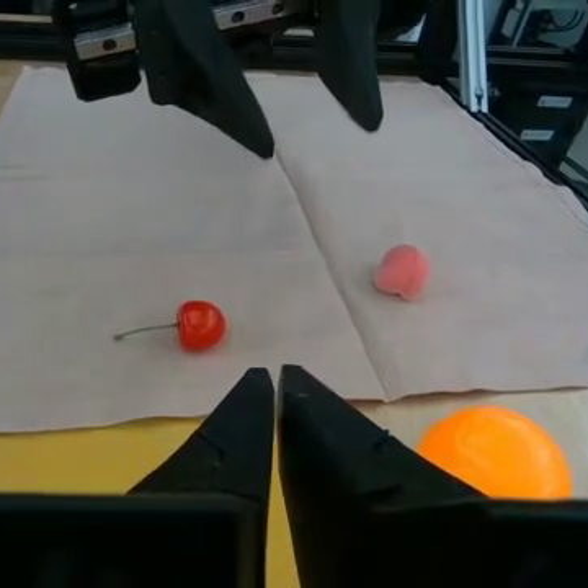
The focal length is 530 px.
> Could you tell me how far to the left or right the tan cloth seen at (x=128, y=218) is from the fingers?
7.5 cm to the left
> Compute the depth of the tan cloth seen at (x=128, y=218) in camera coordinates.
~35.0 cm
